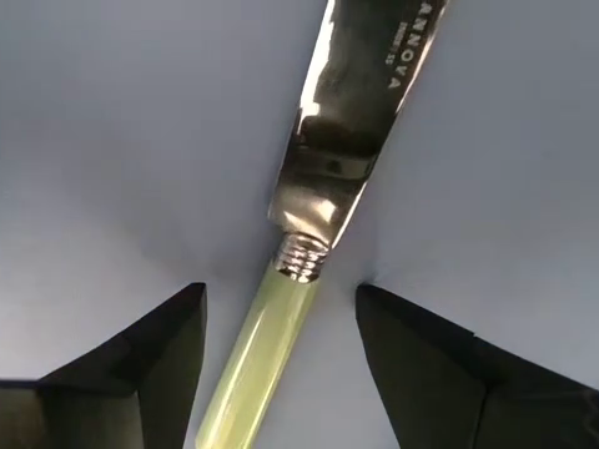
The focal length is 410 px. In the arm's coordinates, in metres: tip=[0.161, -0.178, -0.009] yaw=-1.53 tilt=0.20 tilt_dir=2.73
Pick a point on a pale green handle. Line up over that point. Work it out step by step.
Pale green handle: at (281, 304)
Where the gripper would land: (282, 298)
Offset right in the picture: about -0.001 m
Offset up in the picture: about 0.001 m
Picture right, in the arm's axes = (cos(yaw), sin(yaw)) = (cos(-1.53), sin(-1.53)) = (0.041, -0.999)
Picture up, in the arm's axes = (-sin(yaw), cos(yaw)) = (0.999, 0.041)
Move = offset right * picture right + offset up * picture up = -0.001 * (0.041, -0.999) + 0.001 * (0.999, 0.041) = (0.001, 0.001) m
Goal = tip + move = (0.161, -0.178) + (0.001, 0.001) = (0.162, -0.177) m
Distance to move = sqrt(0.001^2 + 0.001^2) = 0.001 m
Already lined up (within 0.02 m)? 0.001 < 0.02, so yes
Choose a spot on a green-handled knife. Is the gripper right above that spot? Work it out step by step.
Green-handled knife: at (378, 31)
Where the gripper would land: (282, 298)
Offset right in the picture: about 0.015 m
Offset up in the picture: about 0.065 m
Picture right, in the arm's axes = (cos(yaw), sin(yaw)) = (cos(-1.53), sin(-1.53)) = (0.041, -0.999)
Picture up, in the arm's axes = (-sin(yaw), cos(yaw)) = (0.999, 0.041)
Move = offset right * picture right + offset up * picture up = 0.015 * (0.041, -0.999) + 0.065 * (0.999, 0.041) = (0.066, -0.012) m
Goal = tip + move = (0.161, -0.178) + (0.066, -0.012) = (0.227, -0.190) m
Distance to move = sqrt(0.066^2 + (-0.012)^2) = 0.067 m
Lined up (within 0.02 m)? 0.067 >= 0.02, so no
